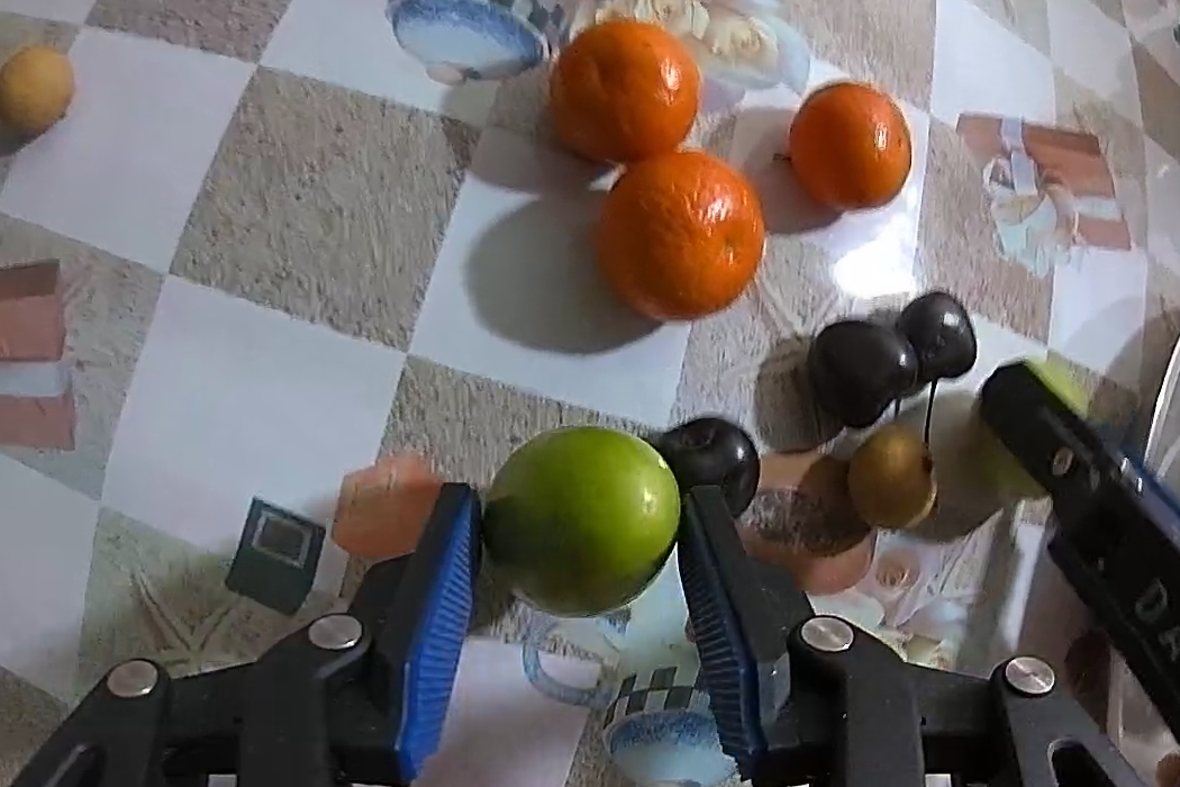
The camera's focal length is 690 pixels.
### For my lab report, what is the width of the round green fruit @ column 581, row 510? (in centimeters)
Approximately 3.2 cm.

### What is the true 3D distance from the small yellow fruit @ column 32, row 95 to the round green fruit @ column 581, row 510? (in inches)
Close to 6.8 in.

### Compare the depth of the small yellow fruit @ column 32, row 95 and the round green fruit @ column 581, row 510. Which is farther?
The small yellow fruit is further.

